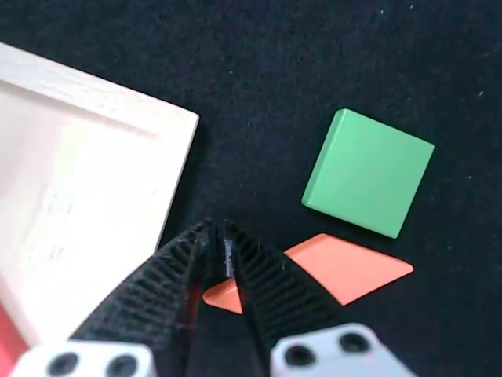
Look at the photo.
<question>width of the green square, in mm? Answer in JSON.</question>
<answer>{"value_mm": 36}</answer>
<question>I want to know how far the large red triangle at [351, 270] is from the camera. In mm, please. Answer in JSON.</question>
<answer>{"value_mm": 126}</answer>
